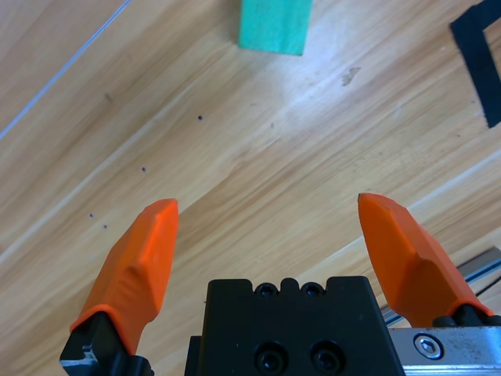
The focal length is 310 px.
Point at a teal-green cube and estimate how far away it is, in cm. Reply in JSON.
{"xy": [274, 26], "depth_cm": 18.2}
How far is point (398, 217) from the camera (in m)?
0.110
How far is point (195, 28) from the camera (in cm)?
21.6
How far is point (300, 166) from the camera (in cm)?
27.4
